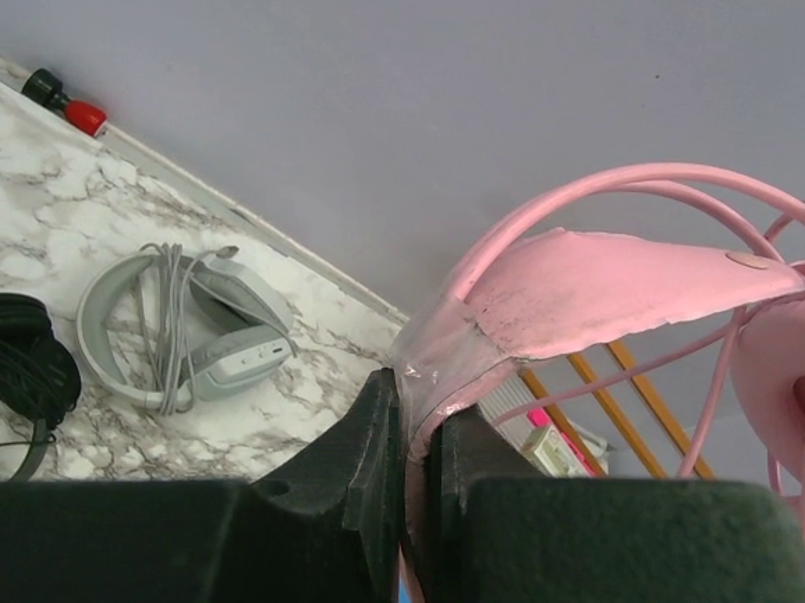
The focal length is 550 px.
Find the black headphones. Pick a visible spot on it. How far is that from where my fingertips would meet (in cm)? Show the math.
Where the fingertips would meet: at (424, 385), depth ≈ 14.9 cm
Black headphones: at (34, 379), depth ≈ 45.1 cm
Forward = object depth − fingertip depth = 45.1 − 14.9 = 30.2 cm
Right of the fingertips ≈ -34.0 cm
Down from the fingertips ≈ 3.4 cm
Total distance = √(forward² + right² + down²) = √(30.2² + (-34.0)² + 3.4²) = 45.6 cm
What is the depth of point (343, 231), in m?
0.746
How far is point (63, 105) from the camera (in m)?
0.622
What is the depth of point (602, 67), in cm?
50.2
